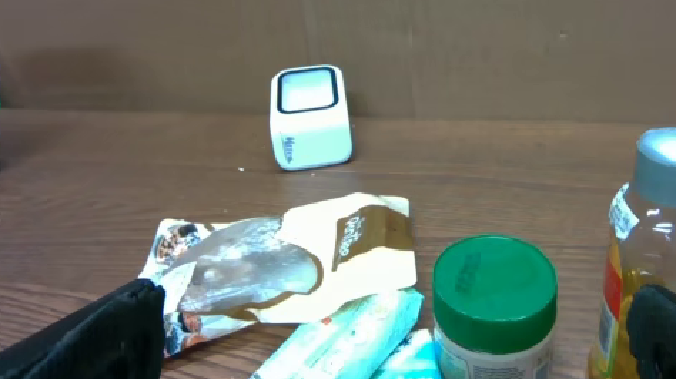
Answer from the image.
1. In which direction and by how much should the end effector translate sideways to align with the yellow bottle @ (663, 235)? A rough figure will do.
11 centimetres right
2. Determine if the green-lidded jar @ (495, 281) is positioned left of the end effector. (Y/N)
N
3. Would the hand remain short of the green-lidded jar @ (495, 281) following a 20 centimetres forward move along its axis? (Y/N)
N
4. From this vantage point, how far off is the yellow bottle @ (663, 235)? A rough figure will do.
20 centimetres
